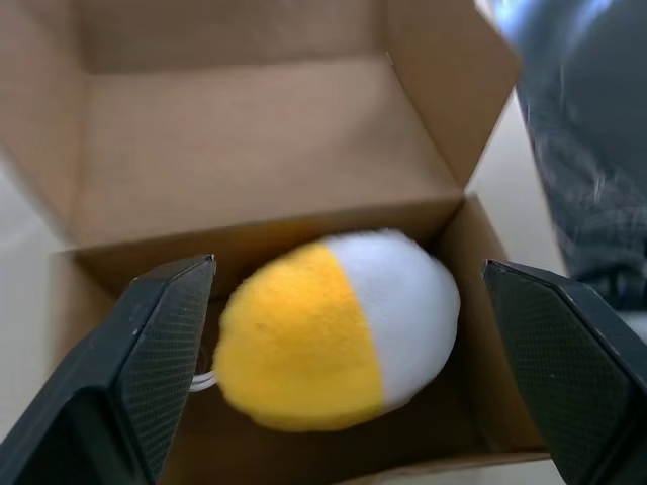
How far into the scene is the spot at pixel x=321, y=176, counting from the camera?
18.1 cm
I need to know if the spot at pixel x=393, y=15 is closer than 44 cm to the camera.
yep
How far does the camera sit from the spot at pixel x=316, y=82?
22.7 cm
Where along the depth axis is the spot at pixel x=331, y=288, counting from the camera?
14.5 cm
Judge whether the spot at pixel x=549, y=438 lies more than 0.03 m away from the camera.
yep
